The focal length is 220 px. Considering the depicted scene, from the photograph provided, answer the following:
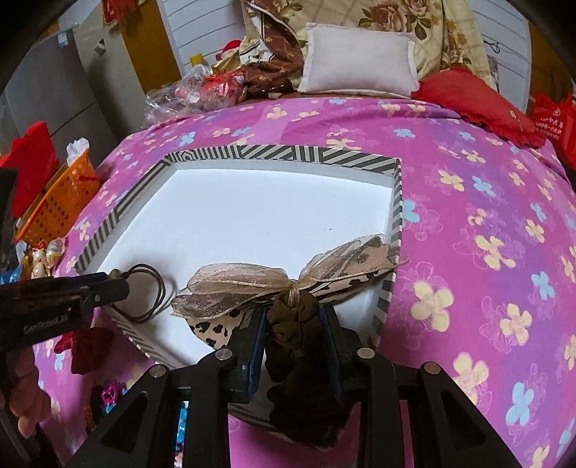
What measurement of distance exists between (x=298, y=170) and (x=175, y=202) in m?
0.16

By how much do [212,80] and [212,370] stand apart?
37.47 inches

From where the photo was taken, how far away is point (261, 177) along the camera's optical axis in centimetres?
24.9

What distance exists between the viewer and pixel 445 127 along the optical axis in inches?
11.63

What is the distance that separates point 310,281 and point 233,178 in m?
0.19

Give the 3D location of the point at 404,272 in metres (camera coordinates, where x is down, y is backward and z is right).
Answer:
(0.012, -0.154, 0.088)

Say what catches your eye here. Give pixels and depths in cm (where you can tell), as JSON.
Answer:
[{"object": "pink flowered bed cover", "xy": [486, 223]}, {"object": "big see-through bow", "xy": [252, 280]}, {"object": "brown scrunchie", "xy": [297, 324], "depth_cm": 10.7}]

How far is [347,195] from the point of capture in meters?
0.21

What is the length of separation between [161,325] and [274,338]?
11.7 centimetres

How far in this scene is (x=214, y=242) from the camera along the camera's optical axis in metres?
0.20

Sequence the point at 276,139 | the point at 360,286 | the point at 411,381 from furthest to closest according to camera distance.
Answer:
the point at 276,139, the point at 360,286, the point at 411,381

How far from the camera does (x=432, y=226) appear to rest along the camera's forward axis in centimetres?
17.3

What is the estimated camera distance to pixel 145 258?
20.9 centimetres

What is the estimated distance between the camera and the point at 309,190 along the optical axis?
0.22 m

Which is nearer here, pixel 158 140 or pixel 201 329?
pixel 201 329

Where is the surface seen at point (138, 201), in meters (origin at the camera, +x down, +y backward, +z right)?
(-0.080, -0.262, -0.221)

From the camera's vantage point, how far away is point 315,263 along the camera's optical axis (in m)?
0.13

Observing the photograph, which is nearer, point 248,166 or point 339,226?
point 339,226
